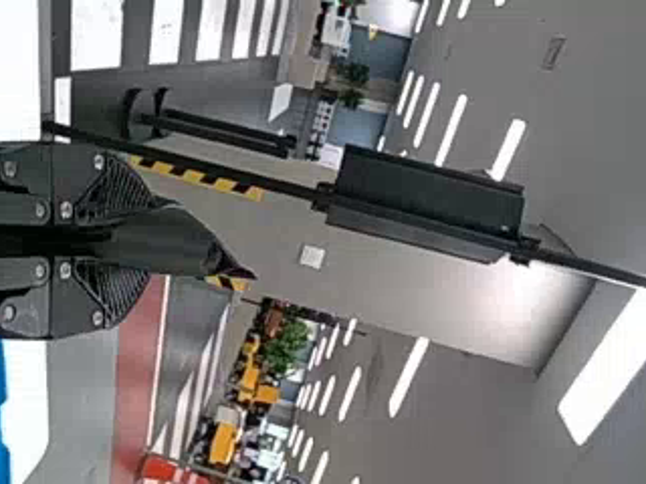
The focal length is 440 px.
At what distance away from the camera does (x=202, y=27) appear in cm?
293.7

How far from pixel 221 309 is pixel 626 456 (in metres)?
5.020

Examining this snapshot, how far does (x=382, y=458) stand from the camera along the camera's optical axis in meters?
5.321

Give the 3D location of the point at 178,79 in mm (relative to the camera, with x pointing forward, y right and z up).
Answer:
(2775, -945, 1064)

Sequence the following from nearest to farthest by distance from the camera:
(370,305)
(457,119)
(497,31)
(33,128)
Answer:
(33,128)
(370,305)
(497,31)
(457,119)

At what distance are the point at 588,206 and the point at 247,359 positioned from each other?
743.4 cm

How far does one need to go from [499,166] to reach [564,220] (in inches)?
53.59

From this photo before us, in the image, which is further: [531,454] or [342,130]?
[342,130]

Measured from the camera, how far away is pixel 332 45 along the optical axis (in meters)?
8.474

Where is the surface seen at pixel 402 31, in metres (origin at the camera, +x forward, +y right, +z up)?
(9.872, 1.763, 4.731)

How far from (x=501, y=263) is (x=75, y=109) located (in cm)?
225.5

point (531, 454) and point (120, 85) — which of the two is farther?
point (531, 454)

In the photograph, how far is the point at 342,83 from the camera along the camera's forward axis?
1036.8 cm

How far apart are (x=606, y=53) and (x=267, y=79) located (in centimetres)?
371.6

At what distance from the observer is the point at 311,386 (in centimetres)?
950.1

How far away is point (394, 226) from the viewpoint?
169.3 centimetres

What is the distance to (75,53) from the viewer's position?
1665mm

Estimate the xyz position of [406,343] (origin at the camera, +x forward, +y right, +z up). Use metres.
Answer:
(5.356, 0.994, -1.230)

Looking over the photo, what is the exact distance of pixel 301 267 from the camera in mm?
2559

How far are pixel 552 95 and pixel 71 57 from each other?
3433mm

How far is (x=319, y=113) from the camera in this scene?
34.994 ft

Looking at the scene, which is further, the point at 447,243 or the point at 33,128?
the point at 447,243

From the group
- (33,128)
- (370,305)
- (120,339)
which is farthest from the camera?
(120,339)
